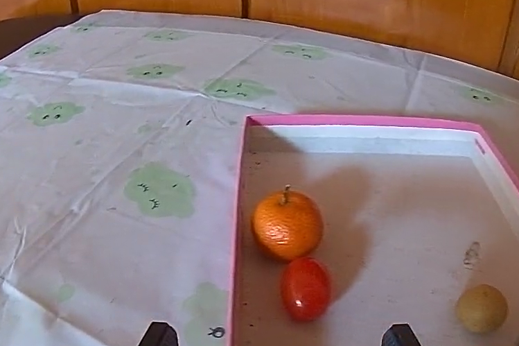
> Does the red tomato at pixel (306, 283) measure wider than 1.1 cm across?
yep
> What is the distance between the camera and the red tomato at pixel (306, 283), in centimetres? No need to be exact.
about 20 cm
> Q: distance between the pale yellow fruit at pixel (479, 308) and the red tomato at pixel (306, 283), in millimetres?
about 90 mm
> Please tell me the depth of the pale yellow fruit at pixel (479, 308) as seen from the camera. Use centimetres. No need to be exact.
about 20 cm
